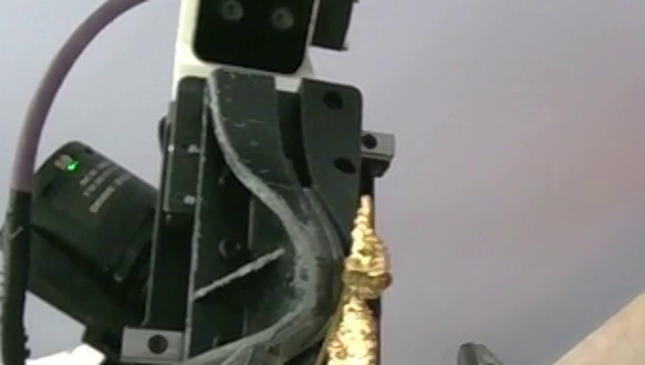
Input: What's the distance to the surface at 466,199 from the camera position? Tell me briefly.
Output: 0.745 meters or so.
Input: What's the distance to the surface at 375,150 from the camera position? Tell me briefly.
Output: 0.288 meters or so.
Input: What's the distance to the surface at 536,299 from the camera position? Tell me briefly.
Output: 0.773 meters or so.
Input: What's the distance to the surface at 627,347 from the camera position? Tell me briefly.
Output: 0.665 meters or so.
